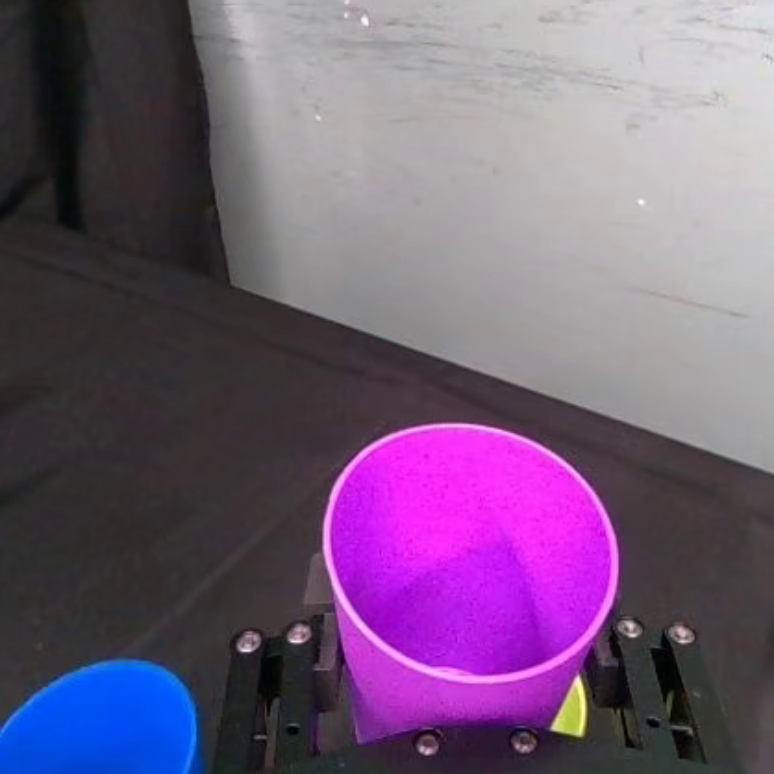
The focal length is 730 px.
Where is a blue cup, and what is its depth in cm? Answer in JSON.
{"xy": [113, 719], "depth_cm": 24.9}
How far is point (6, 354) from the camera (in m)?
0.569
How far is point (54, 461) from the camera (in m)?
0.458
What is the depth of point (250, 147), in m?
0.952
